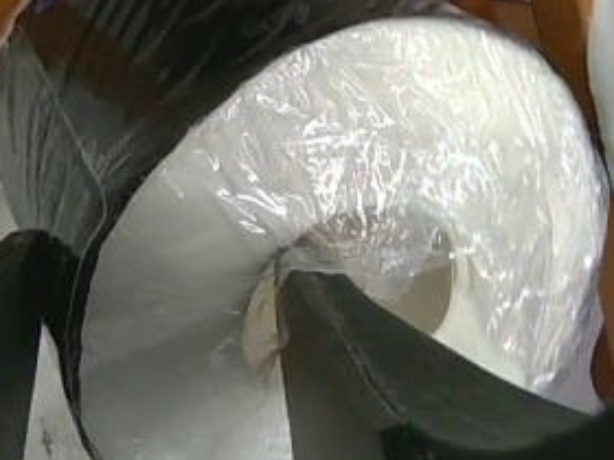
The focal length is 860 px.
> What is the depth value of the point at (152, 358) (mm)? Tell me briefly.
Depth: 129 mm.
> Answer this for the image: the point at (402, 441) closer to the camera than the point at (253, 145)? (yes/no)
Yes
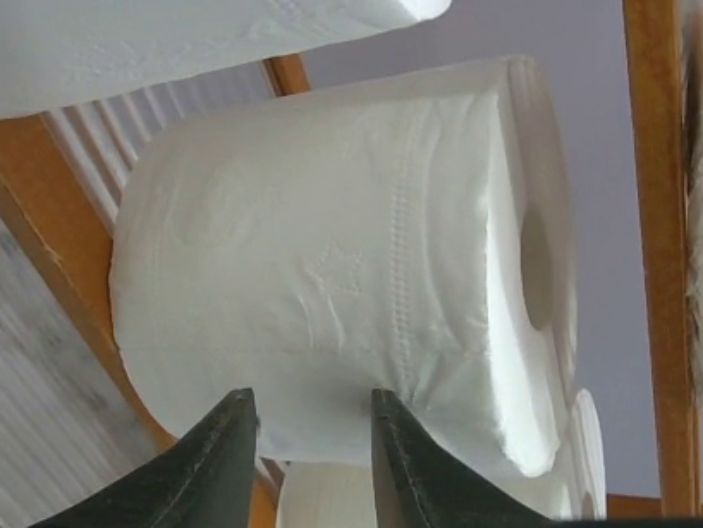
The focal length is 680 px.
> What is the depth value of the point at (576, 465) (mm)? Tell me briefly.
Depth: 223 mm.
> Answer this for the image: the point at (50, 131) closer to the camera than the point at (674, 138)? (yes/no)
No
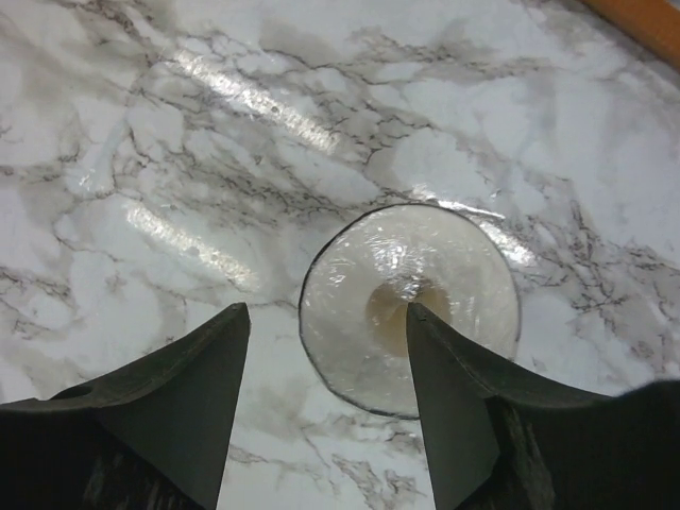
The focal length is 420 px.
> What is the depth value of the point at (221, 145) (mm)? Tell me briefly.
Depth: 287 mm.
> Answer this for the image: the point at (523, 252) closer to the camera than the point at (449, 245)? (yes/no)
No
